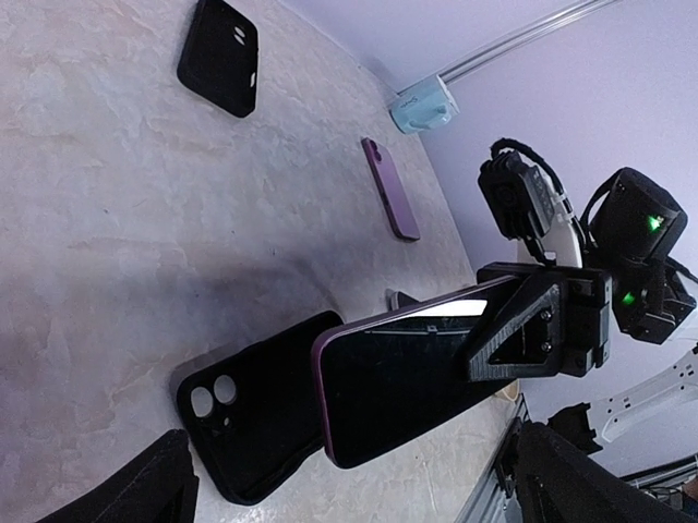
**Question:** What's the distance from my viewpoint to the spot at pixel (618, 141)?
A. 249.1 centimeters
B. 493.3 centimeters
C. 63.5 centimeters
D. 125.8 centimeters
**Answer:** C

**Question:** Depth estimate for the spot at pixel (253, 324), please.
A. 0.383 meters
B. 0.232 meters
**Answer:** B

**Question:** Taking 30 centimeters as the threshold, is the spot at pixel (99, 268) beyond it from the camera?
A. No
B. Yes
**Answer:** A

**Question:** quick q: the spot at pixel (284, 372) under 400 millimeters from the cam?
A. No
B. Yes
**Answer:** B

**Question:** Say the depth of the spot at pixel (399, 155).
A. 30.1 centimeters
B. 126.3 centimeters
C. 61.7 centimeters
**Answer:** C

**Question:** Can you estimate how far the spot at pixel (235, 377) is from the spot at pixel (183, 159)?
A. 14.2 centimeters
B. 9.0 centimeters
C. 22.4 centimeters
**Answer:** A

